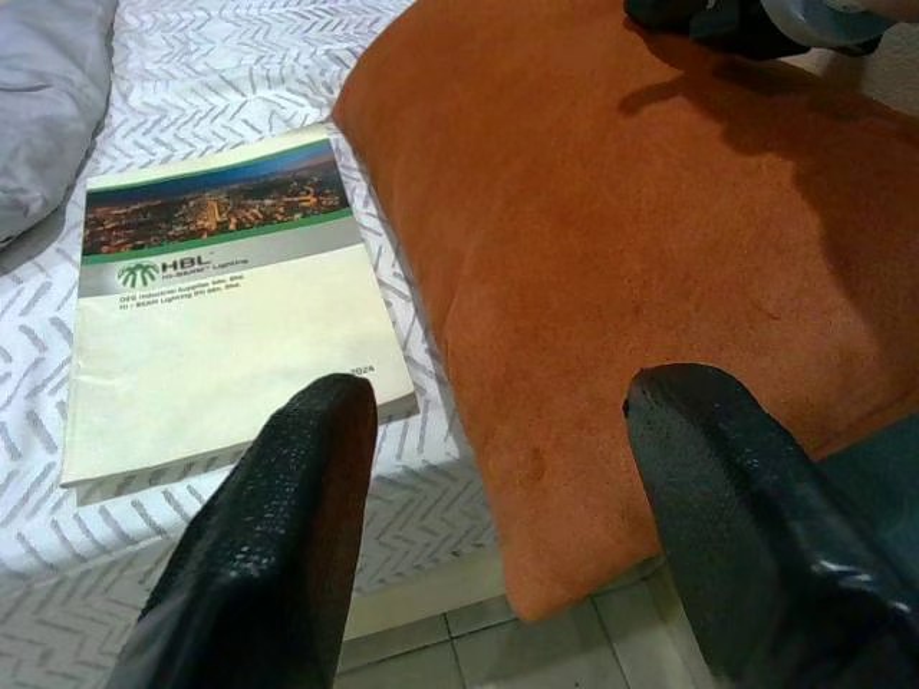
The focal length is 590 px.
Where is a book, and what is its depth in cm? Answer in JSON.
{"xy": [227, 290], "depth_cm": 41.3}
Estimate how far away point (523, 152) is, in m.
0.309
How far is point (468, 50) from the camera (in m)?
0.390
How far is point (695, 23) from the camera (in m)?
0.268
